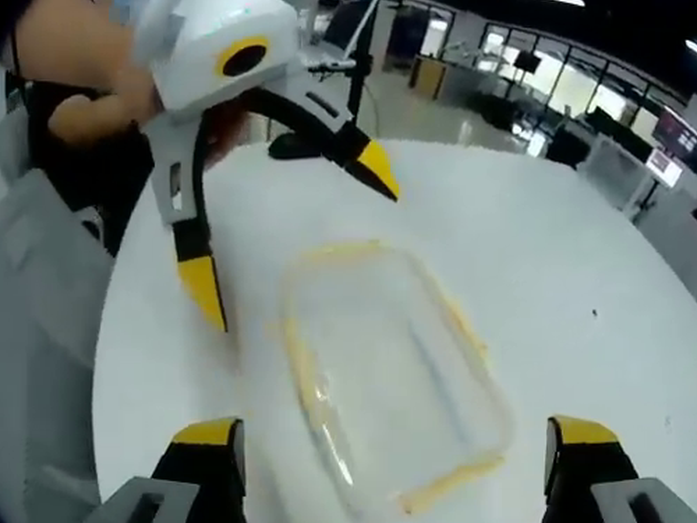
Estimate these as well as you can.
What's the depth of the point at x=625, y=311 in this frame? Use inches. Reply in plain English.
Looking through the camera, the point at x=625, y=311 is about 12.3 inches away.
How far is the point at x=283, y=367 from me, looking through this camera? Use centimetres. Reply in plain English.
From the viewpoint of this photo, the point at x=283, y=367 is 22.4 centimetres away.
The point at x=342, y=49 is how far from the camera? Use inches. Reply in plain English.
The estimated depth of the point at x=342, y=49 from the camera is 19.9 inches.
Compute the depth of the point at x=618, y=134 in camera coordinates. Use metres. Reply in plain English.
The z-distance from the camera to the point at x=618, y=134 is 2.621 metres.
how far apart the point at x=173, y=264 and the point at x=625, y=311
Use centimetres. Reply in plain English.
The point at x=173, y=264 and the point at x=625, y=311 are 64.1 centimetres apart.
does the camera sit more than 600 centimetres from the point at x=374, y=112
no
